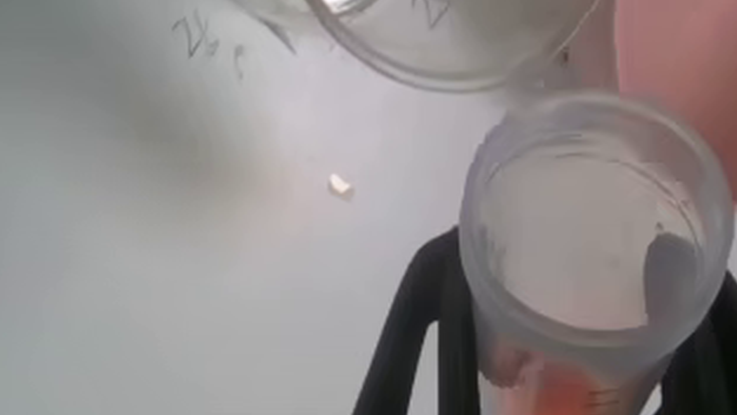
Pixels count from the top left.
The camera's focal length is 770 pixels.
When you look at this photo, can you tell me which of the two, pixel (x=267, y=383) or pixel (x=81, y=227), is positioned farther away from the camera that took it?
Pixel (x=267, y=383).

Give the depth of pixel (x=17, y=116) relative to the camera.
239 millimetres.

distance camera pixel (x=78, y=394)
268 millimetres.

